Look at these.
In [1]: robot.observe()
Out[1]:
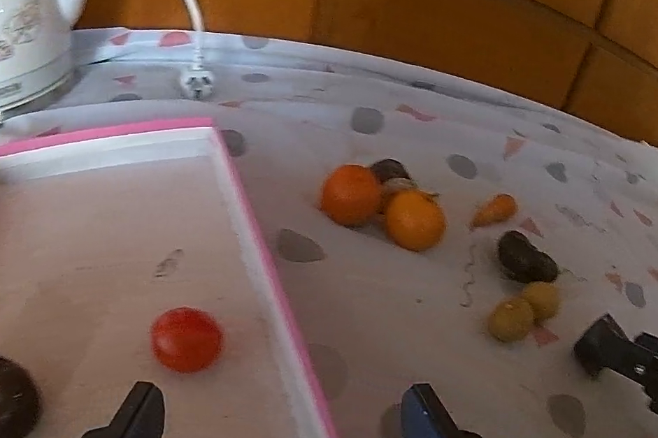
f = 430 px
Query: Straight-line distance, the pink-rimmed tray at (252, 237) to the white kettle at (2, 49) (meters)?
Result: 0.300
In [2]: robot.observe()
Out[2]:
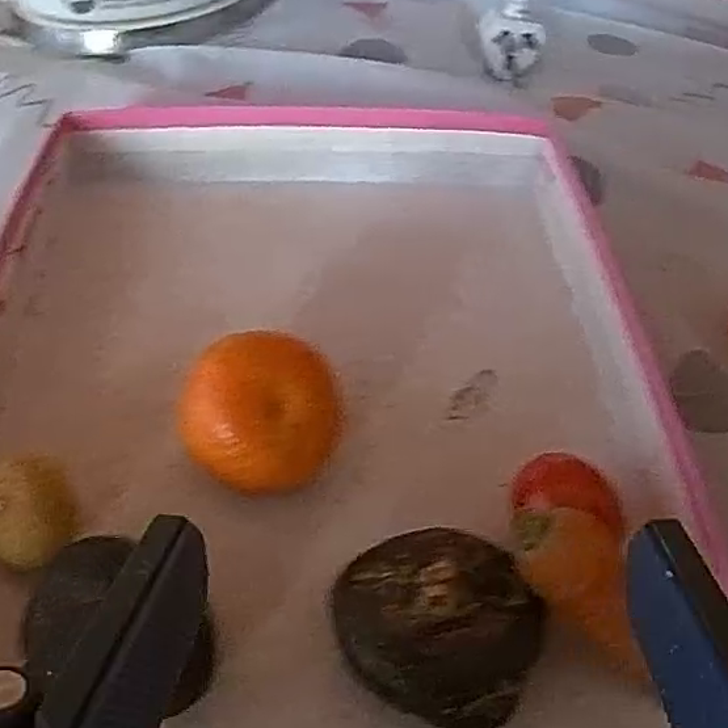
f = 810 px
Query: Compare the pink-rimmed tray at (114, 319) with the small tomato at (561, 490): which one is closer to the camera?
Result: small tomato
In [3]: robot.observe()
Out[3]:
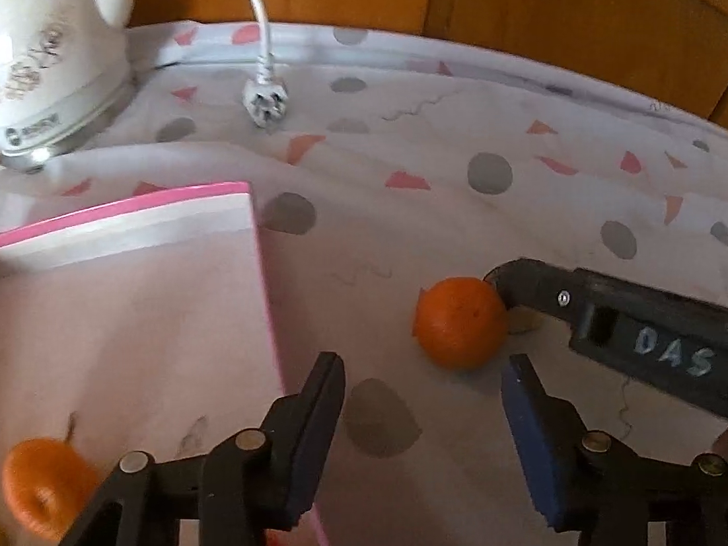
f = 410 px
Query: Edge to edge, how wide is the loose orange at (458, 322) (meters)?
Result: 0.039
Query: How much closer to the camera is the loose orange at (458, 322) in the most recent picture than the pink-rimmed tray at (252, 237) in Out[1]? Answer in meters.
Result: 0.056
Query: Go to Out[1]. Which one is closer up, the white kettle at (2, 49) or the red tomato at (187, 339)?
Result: red tomato
